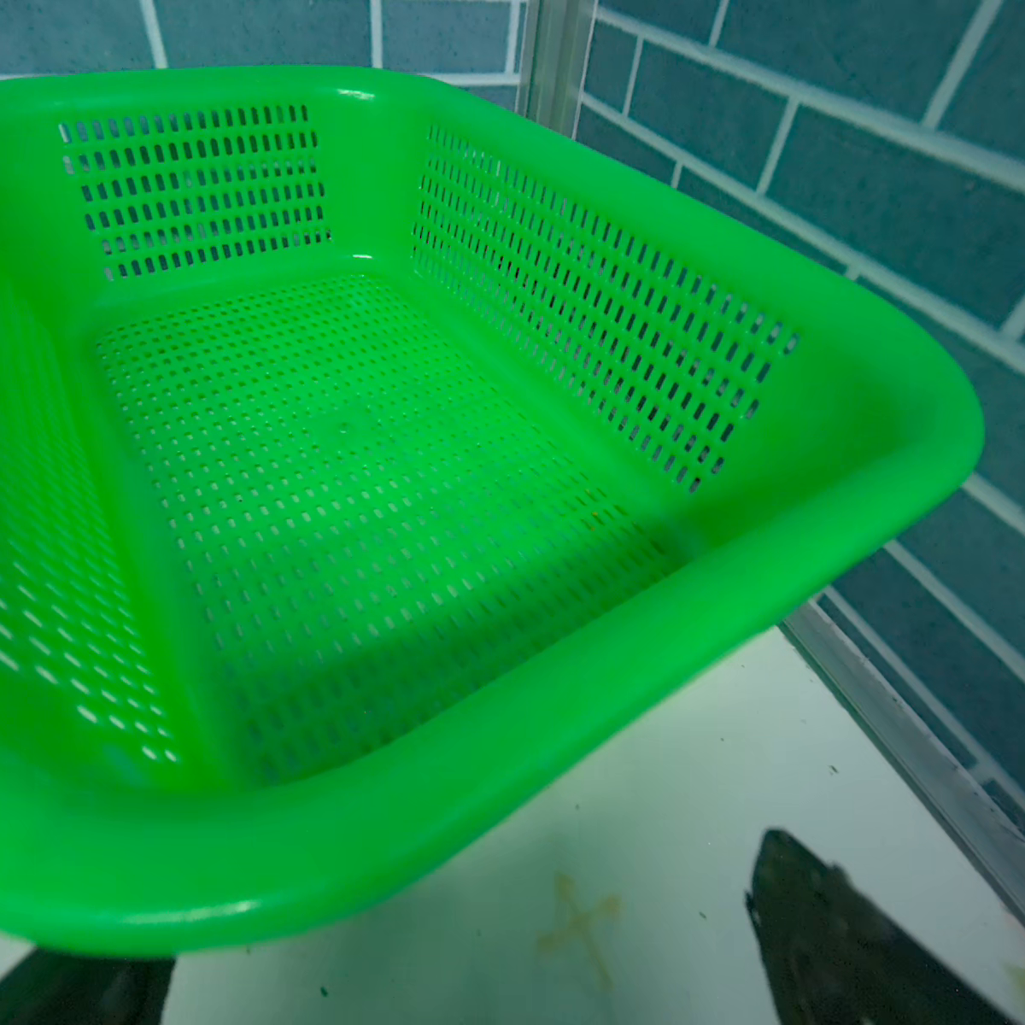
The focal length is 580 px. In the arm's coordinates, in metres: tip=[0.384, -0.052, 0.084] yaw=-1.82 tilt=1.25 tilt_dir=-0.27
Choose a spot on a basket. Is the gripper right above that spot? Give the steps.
Basket: at (344, 436)
Where the gripper would land: (438, 958)
Offset right in the picture ≈ -0.044 m
Offset up in the picture ≈ 0.181 m
Picture right, in the arm's axes = (cos(yaw), sin(yaw)) = (cos(-1.82), sin(-1.82)) = (-0.247, -0.969)
Picture up, in the arm's axes = (-sin(yaw), cos(yaw)) = (0.969, -0.247)
Move = offset right * picture right + offset up * picture up = -0.044 * (-0.247, -0.969) + 0.181 * (0.969, -0.247) = (0.186, -0.002) m
New position = tip + move = (0.384, -0.052) + (0.186, -0.002) = (0.570, -0.054) m
Distance to move = sqrt(0.186^2 + (-0.002)^2) = 0.186 m
Lined up (within 0.02 m)? 0.186 >= 0.02, so no
